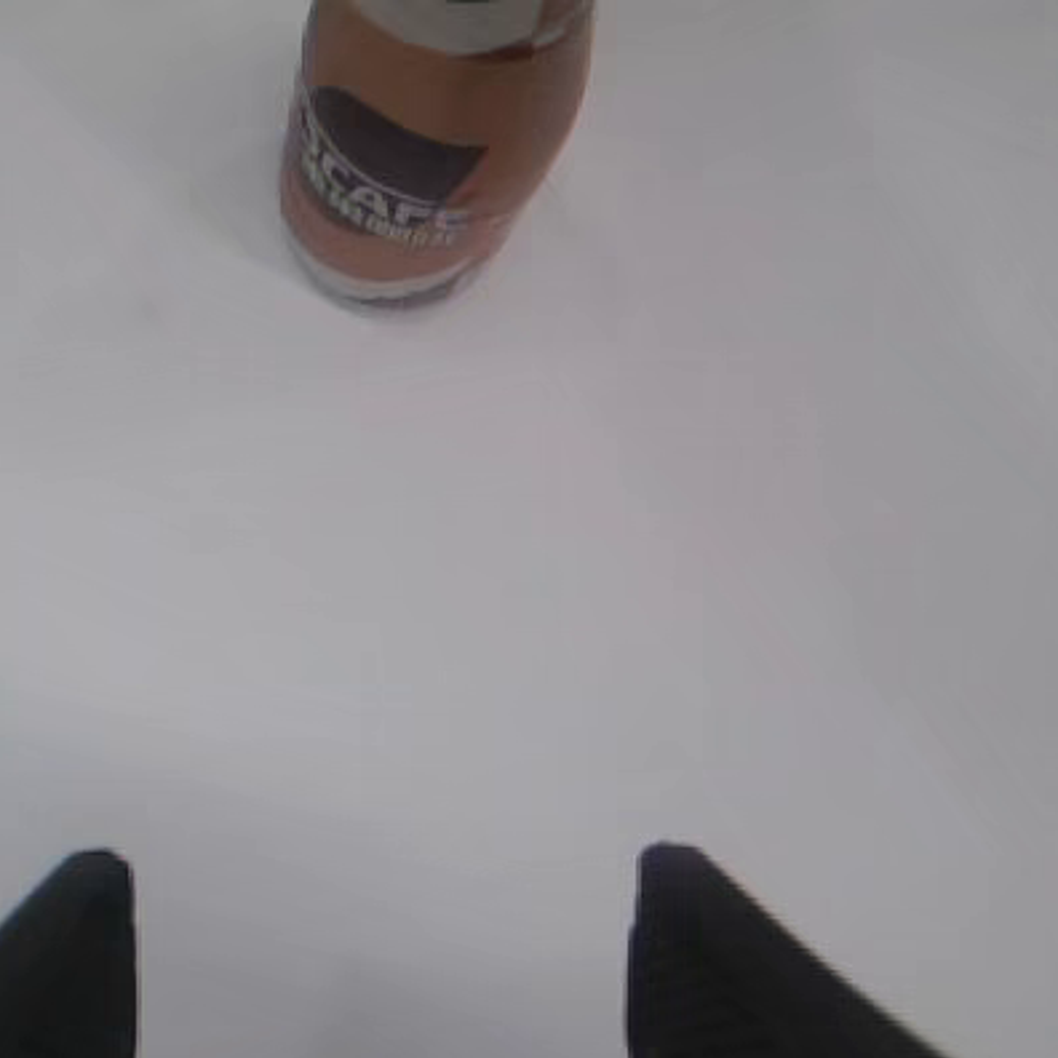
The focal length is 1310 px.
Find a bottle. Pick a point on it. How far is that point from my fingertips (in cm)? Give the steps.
Where the fingertips would meet: pixel (385, 944), depth ≈ 12.0 cm
Bottle: pixel (434, 105), depth ≈ 22.5 cm
Ahead = object depth - fingertip depth = 22.5 - 12.0 = 10.5 cm
Right of the fingertips ≈ 1.0 cm
Down from the fingertips ≈ -11.6 cm
Straight-line distance = √(ahead² + right² + down²) = √(10.5² + 1.0² + (-11.6)²) = 15.7 cm
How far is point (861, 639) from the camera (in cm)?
32.2
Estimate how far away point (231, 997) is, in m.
0.288
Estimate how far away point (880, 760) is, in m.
0.318
